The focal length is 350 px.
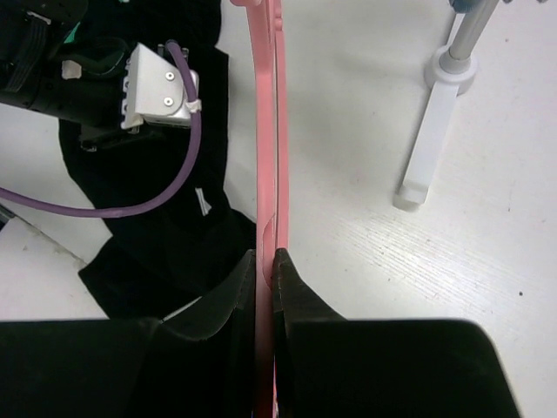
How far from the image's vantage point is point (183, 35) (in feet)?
1.42

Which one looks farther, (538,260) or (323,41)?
(323,41)

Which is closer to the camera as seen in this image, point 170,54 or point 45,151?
point 170,54

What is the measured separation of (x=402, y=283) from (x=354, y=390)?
0.38 metres

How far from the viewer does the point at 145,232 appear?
402mm

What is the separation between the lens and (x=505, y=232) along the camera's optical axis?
1.256 feet

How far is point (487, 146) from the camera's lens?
1.349ft

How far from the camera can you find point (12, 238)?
448 mm

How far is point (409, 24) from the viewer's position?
470 mm

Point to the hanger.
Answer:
[265, 131]

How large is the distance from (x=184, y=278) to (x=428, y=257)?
27.7cm

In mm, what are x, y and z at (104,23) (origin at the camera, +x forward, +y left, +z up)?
(483, 249, 267)

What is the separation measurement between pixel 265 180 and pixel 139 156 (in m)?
0.34

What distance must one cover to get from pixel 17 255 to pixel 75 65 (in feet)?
0.99

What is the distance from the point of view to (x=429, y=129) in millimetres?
407

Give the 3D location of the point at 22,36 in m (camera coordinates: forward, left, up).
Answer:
(0.212, 0.161, 0.109)

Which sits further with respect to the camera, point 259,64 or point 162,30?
point 162,30

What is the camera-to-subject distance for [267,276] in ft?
0.37
